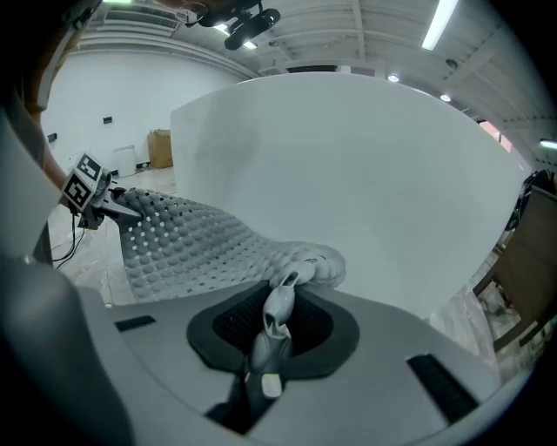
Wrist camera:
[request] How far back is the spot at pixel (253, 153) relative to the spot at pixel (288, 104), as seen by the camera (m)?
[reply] 0.094
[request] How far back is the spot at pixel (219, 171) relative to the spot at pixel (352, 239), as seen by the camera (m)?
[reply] 0.137
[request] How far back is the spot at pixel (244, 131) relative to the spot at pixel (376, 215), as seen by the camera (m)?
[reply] 0.077
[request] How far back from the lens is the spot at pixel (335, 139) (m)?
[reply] 0.248
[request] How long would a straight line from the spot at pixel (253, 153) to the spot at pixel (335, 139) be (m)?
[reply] 0.223
